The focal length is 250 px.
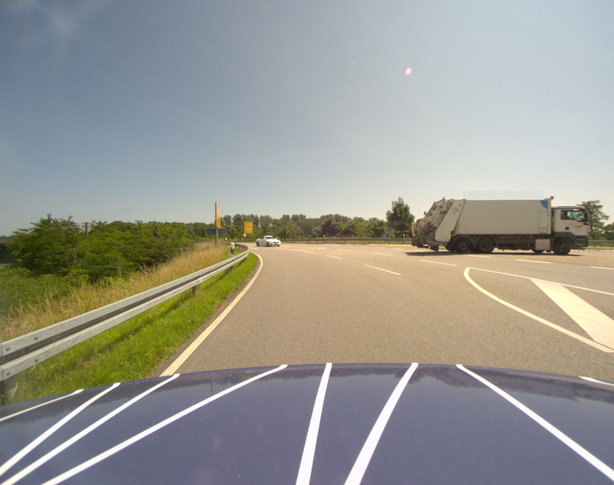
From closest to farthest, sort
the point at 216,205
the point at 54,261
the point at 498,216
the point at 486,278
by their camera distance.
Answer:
the point at 486,278 < the point at 498,216 < the point at 216,205 < the point at 54,261

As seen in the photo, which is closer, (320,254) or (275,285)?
(275,285)

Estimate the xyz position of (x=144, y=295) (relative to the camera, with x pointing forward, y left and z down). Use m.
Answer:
(7.30, 4.32, 1.42)

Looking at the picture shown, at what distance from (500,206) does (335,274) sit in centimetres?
1199

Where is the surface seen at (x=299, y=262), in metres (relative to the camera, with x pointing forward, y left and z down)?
(15.47, 0.38, 1.17)

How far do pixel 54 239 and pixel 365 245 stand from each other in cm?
5306

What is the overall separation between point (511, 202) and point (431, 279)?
35.6 ft

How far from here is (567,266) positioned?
30.2 feet

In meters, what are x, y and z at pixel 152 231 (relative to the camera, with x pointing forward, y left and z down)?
(23.42, 13.29, -0.96)

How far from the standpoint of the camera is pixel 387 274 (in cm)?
952

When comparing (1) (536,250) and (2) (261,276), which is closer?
(2) (261,276)

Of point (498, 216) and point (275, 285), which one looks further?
point (498, 216)

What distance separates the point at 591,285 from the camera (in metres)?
6.06

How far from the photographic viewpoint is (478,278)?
25.7 ft

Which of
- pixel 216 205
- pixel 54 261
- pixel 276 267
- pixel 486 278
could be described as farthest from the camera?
pixel 54 261

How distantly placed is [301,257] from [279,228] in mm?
56012

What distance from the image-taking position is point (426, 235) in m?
15.7

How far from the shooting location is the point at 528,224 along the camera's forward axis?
1404cm

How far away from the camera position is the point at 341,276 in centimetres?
984

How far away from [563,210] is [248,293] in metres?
18.1

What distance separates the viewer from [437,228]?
609 inches

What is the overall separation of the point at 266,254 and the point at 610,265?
2019 cm

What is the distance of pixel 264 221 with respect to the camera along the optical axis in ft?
229
